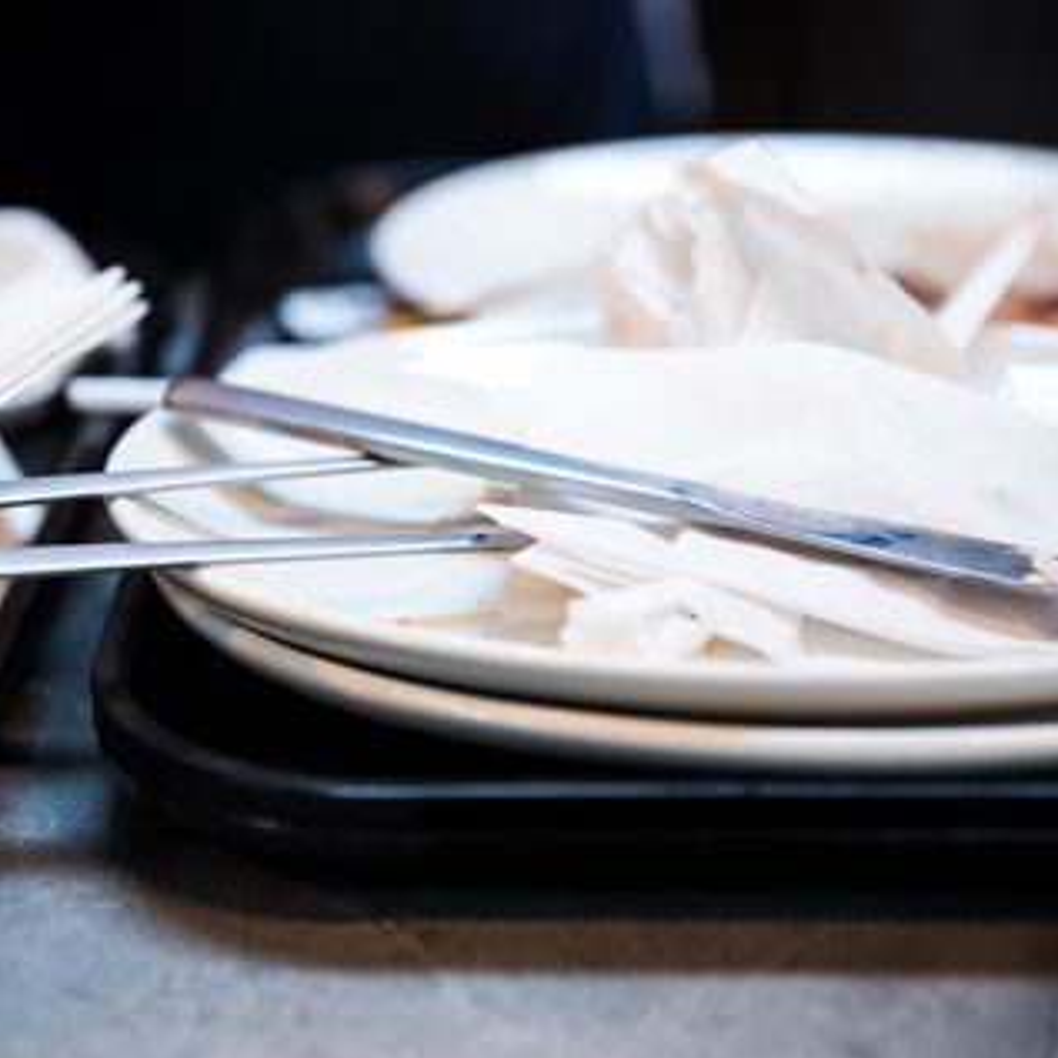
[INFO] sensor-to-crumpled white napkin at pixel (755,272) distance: 69.2cm
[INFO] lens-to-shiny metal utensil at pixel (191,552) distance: 59.8cm
